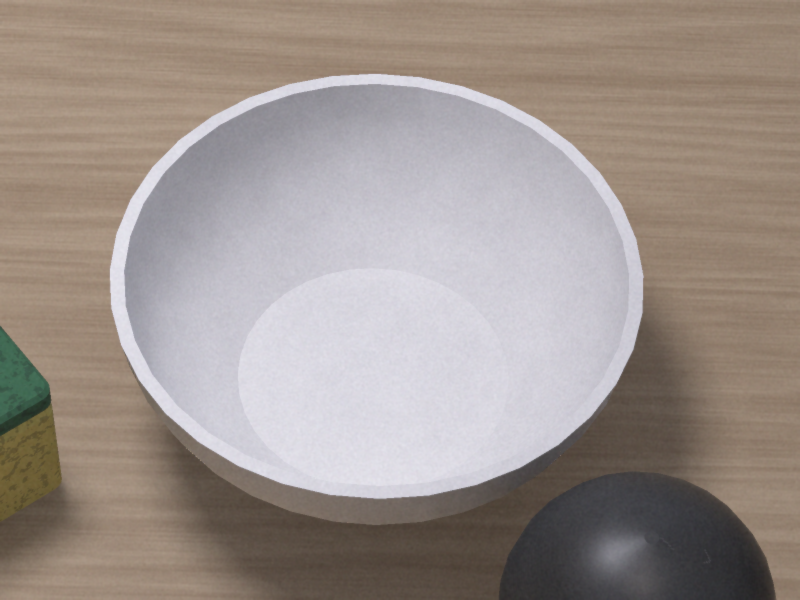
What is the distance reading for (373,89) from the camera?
58.0 cm

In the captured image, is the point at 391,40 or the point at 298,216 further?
the point at 391,40

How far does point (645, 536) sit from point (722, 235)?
0.135 meters

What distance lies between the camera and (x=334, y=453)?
0.565 metres

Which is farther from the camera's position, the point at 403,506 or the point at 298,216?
the point at 298,216

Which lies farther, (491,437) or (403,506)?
(491,437)

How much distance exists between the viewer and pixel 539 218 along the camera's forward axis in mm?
581

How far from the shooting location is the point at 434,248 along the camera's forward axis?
0.594 metres

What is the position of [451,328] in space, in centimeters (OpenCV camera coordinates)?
(1.2, 0.6, 58.6)

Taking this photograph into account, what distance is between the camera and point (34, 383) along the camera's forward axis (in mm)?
533

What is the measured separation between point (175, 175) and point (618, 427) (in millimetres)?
113

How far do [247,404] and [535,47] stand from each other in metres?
0.132

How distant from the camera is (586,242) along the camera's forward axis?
57.0 centimetres

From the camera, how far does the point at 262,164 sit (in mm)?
584

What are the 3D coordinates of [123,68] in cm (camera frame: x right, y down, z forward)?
(-6.8, -5.7, 63.6)

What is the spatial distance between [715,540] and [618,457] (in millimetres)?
76

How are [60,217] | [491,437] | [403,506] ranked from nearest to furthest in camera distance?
[403,506] < [491,437] < [60,217]

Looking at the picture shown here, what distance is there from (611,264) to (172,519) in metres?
0.110

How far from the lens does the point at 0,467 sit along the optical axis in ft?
1.769

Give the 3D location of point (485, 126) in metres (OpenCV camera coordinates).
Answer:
(0.019, -0.039, 0.580)

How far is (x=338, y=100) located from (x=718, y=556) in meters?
0.148

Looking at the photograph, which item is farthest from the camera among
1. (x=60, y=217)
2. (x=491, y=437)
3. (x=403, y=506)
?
(x=60, y=217)

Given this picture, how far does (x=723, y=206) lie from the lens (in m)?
0.616
